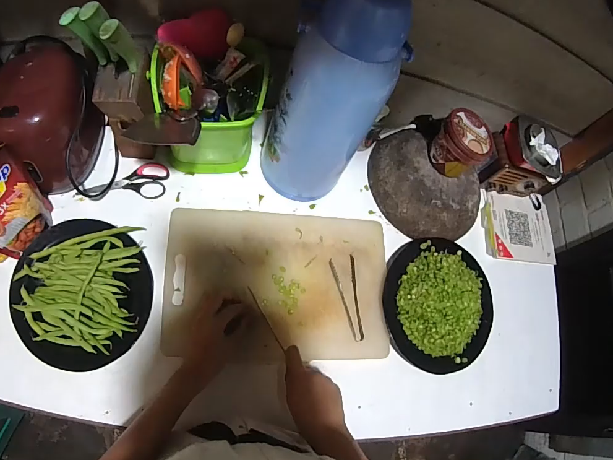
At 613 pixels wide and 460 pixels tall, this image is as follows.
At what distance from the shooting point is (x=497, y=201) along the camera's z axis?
748 millimetres

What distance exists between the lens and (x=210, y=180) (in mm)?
600

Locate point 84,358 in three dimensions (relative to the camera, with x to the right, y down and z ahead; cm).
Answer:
(-29.7, 17.4, 43.0)

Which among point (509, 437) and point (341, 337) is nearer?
point (341, 337)

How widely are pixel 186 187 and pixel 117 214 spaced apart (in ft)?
0.394

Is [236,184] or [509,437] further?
[509,437]

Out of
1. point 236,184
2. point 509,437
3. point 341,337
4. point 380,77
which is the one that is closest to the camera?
point 380,77

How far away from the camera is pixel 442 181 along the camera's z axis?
64.1 cm

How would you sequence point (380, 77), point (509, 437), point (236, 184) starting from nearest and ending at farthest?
point (380, 77)
point (236, 184)
point (509, 437)

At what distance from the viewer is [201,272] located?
540 millimetres

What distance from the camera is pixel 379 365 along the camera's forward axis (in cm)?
56.5

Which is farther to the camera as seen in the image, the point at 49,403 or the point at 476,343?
the point at 476,343

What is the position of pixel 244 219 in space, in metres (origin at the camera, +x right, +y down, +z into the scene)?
(-0.093, -0.016, 0.573)

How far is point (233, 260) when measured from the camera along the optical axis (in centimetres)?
55.2

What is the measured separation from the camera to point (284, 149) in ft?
1.743

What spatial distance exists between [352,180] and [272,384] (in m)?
0.365

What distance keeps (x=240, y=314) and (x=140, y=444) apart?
223mm

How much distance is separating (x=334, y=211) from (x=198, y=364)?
1.082 ft

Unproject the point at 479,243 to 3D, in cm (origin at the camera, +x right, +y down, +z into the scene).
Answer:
(34.2, 2.1, 69.3)

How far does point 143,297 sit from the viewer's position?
494 mm

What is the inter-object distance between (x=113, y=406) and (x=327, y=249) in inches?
15.89

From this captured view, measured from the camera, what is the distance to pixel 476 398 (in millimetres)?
589

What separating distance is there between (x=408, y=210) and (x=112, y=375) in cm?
53.5
